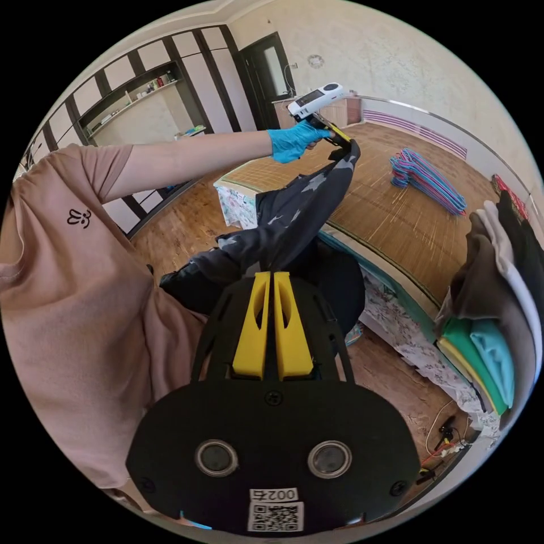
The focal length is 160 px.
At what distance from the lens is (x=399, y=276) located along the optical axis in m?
0.301

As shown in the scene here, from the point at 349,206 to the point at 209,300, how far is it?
479 mm

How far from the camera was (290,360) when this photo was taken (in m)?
0.062

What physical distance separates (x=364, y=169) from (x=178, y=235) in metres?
1.817

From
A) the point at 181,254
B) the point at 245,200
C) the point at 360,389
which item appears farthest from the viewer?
the point at 181,254

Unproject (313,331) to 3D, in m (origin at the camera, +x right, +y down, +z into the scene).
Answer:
(0.020, 0.028, 0.074)

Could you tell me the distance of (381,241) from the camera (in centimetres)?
35.7

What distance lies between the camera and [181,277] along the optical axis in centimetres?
32.8

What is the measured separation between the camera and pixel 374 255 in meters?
0.341

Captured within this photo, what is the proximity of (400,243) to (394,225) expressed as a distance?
70mm

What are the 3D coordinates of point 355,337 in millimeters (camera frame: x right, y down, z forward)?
(401, 302, 682)

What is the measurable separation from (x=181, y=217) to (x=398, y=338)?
2.356 meters

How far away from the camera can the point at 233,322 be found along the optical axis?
77 mm

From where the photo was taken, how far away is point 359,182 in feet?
1.653

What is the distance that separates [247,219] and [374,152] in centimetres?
86.0

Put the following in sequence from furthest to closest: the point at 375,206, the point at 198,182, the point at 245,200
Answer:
the point at 198,182 → the point at 245,200 → the point at 375,206

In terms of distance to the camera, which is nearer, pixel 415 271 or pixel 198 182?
pixel 415 271

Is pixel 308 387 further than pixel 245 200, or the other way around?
pixel 245 200

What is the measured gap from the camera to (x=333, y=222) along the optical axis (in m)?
0.417

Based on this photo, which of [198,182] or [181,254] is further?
[198,182]

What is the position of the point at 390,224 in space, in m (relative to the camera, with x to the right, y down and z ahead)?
(0.340, -0.147, 0.377)

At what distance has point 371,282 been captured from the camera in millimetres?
387

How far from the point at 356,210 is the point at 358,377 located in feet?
2.445
